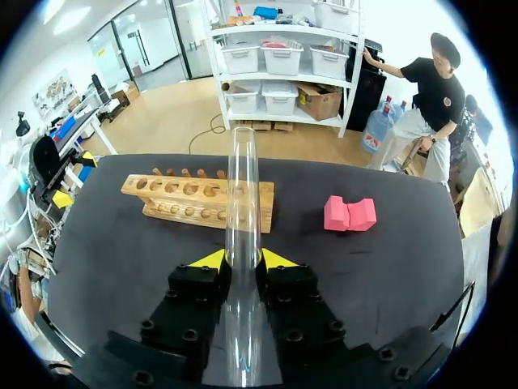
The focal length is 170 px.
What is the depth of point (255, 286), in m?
0.091
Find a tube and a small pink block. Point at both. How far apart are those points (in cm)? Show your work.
Tube: pixel (244, 307), depth: about 8.5 cm
Small pink block: pixel (362, 212), depth: about 22.4 cm
Offset across the image: about 18.4 cm
Depth offset = 22.4 - 8.5 = 13.9 cm
Total distance = sqrt(offset across the image^2 + depth offset^2) = sqrt(18.4^2 + 13.9^2) = 23.1 cm
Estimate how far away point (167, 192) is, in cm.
22.0
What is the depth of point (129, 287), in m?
0.210
